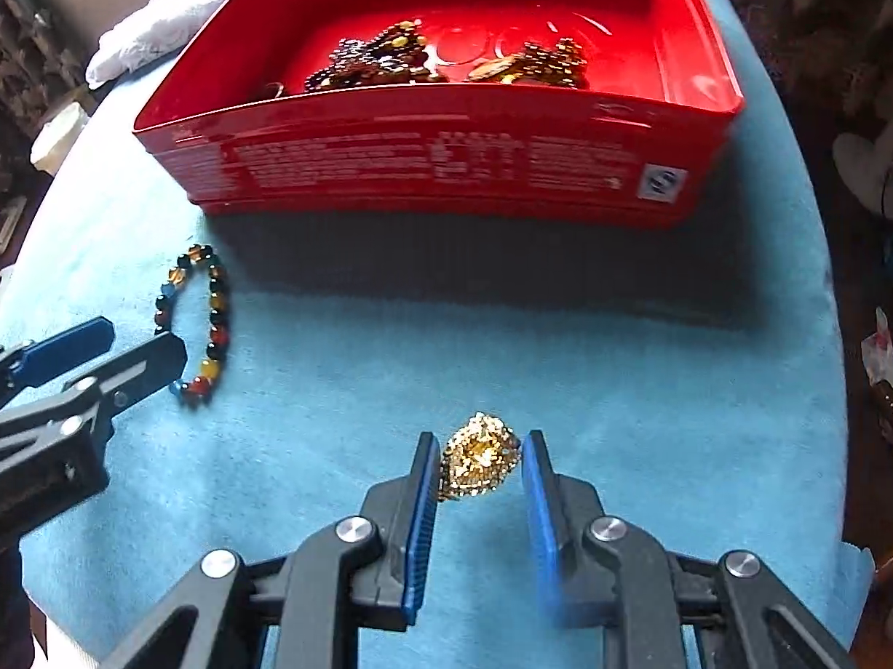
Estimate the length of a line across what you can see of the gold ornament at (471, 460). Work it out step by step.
Real size ≈ 1.9 cm
Edges: (449, 438), (497, 486)
Apparent size = √((497 - 449)² + (486 - 438)²) = 68 px
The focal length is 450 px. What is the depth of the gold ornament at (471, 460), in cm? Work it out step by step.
Distance from the camera = focal length · real size / apparent size = 450 · 1.9 / 68 = 12.6 cm
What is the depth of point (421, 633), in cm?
13.0
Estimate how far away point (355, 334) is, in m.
0.169
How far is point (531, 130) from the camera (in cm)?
13.2
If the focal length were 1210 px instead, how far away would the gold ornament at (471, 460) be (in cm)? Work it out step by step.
Distance from the camera = focal length · real size / apparent size = 1210 · 1.9 / 68 = 33.8 cm
